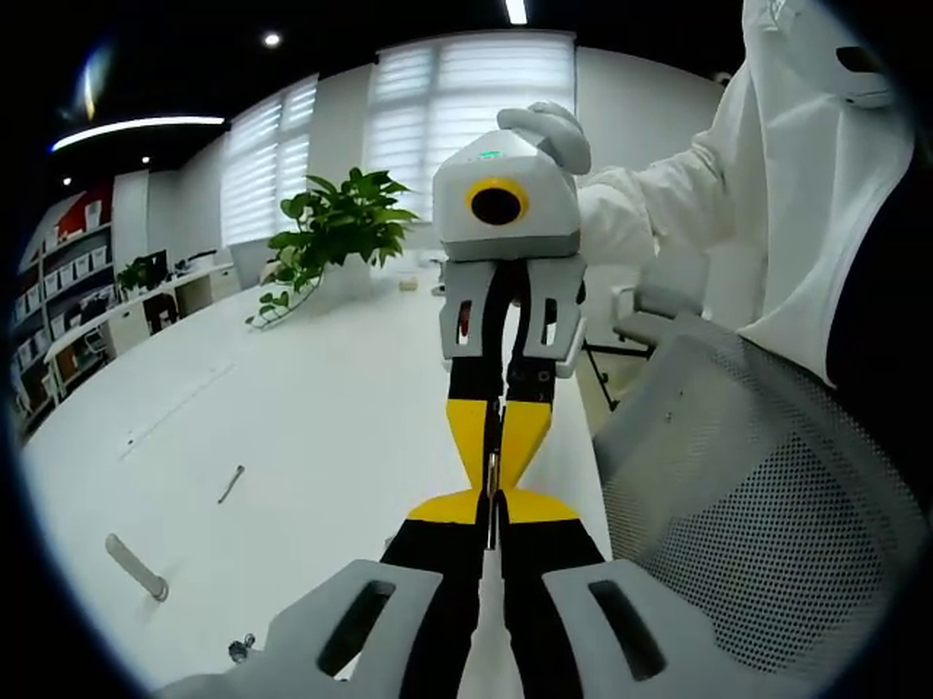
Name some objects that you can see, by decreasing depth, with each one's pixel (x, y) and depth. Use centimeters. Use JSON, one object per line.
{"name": "gray mesh chair", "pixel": [672, 284], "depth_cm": 167.3}
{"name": "gray mesh chair", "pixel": [250, 258], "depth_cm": 119.6}
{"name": "green potted plant", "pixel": [334, 223], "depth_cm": 59.2}

